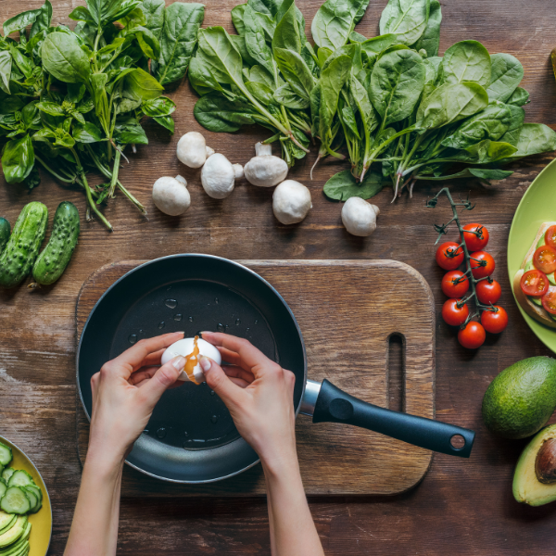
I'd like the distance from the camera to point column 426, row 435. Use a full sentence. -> Point column 426, row 435 appears at a camera distance of 60.5 cm.
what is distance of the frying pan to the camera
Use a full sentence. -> Looking through the camera, the frying pan is about 68.0 cm away.
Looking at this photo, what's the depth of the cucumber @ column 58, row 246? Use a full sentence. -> The depth of the cucumber @ column 58, row 246 is 68.0 cm.
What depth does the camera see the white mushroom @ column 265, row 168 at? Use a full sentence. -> The white mushroom @ column 265, row 168 appears at a camera distance of 68.1 cm.
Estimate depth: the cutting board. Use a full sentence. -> Along the camera's viewing axis, the cutting board is 67.4 cm out.
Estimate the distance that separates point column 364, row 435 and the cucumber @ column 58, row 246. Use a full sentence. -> The segment joining point column 364, row 435 and the cucumber @ column 58, row 246 has a length of 39.8 cm.
